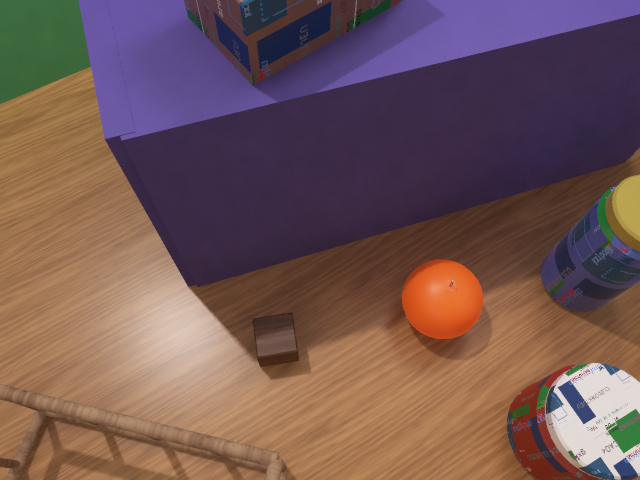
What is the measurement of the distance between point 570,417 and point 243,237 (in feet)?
0.96

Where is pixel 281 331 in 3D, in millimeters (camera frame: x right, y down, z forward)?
(-34, 81, 471)

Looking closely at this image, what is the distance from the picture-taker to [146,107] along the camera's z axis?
0.32m

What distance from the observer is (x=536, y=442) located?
410 mm

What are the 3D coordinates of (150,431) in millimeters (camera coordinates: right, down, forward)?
(-116, 131, 366)

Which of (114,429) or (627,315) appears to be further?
(627,315)

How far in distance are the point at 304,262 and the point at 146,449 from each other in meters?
0.22

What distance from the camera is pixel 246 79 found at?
335 mm

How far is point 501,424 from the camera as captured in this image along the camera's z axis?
18.65 inches

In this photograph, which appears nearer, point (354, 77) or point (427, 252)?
point (354, 77)

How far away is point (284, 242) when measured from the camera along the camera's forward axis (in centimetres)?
50.0

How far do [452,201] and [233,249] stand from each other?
22.6cm

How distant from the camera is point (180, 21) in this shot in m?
0.36

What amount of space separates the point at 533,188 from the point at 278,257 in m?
0.29

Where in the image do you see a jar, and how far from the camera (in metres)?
(578, 424), 0.384 metres

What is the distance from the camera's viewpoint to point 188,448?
0.45 m

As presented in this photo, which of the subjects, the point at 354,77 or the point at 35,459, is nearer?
the point at 354,77

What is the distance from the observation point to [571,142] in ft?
1.67
